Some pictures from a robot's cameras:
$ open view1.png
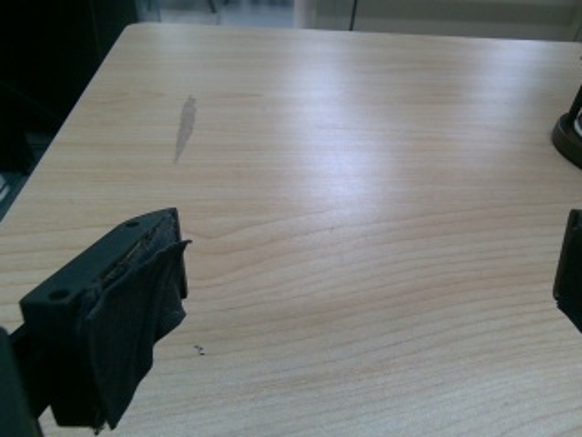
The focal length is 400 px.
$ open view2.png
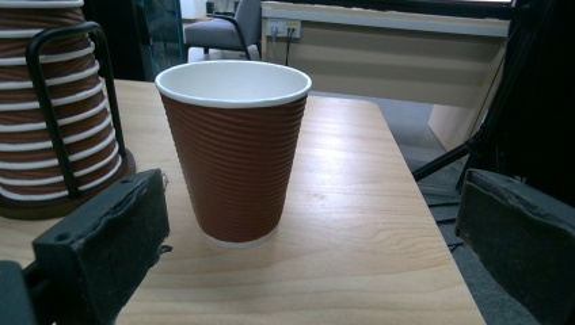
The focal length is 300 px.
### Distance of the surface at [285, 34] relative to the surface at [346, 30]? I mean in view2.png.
About 30.6 cm.

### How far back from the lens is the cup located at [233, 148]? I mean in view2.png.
About 15.3 cm.

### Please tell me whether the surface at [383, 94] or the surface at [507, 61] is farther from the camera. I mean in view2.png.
The surface at [383, 94].

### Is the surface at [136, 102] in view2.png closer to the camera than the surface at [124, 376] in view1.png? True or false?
False.

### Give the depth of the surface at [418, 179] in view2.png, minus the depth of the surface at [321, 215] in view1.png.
125.7 cm.

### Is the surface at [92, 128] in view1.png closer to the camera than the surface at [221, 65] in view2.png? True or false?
False.

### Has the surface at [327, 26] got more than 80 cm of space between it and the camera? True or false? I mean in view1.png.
True.

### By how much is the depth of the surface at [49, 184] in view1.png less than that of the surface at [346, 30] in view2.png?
124.8 cm.

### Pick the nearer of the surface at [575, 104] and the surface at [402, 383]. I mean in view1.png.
The surface at [402, 383].

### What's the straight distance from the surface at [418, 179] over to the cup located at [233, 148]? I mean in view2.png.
About 147.7 cm.

